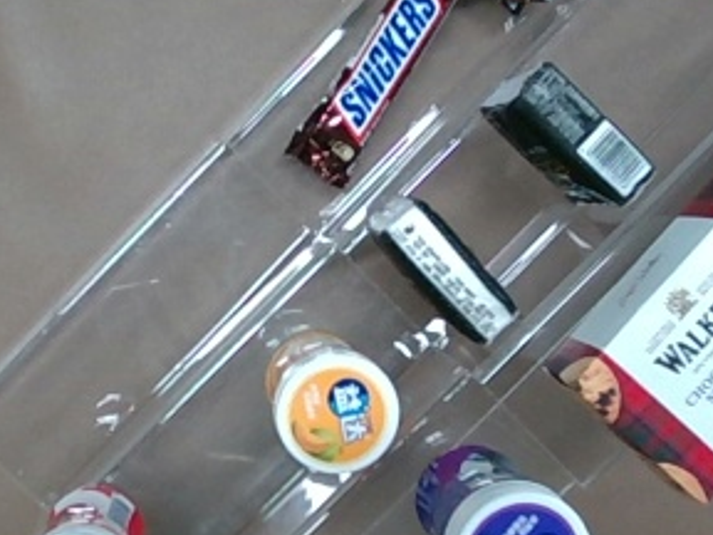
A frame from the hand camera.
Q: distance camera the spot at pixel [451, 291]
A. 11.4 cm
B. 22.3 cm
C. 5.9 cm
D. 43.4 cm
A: D
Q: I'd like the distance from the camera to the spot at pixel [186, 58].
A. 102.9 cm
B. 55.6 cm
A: B
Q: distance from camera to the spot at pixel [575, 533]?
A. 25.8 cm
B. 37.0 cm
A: B
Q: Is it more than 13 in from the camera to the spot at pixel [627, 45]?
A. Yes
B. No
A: A
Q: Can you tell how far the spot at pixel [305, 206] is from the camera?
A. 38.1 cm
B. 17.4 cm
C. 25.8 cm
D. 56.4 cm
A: D
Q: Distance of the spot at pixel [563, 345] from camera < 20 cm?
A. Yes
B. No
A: B
